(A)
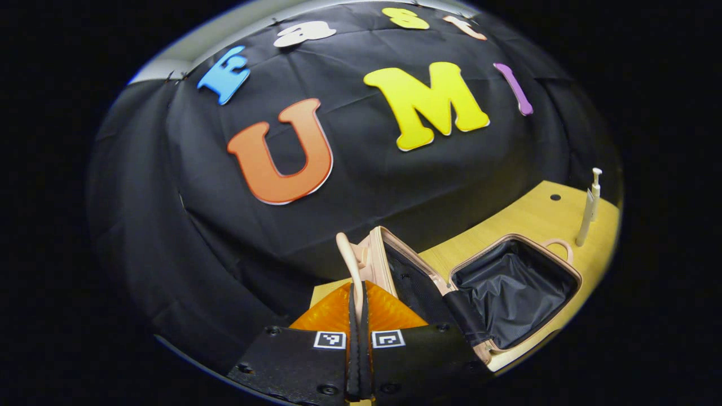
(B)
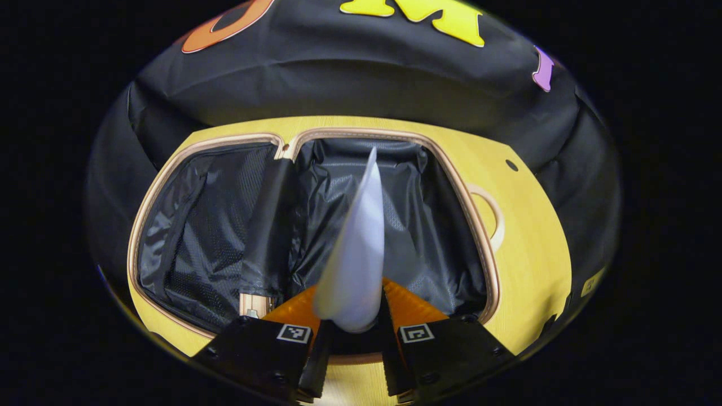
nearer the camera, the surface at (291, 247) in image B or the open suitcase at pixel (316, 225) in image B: the surface at (291, 247) in image B
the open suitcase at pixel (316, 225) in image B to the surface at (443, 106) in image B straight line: 43.1 centimeters
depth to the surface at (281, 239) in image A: 46.9 centimeters
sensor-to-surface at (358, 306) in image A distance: 9.6 centimeters
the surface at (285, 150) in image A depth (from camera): 42.3 centimeters
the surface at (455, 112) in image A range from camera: 39.0 centimeters
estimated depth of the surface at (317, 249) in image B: 18.9 centimeters
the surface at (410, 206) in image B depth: 24.2 centimeters
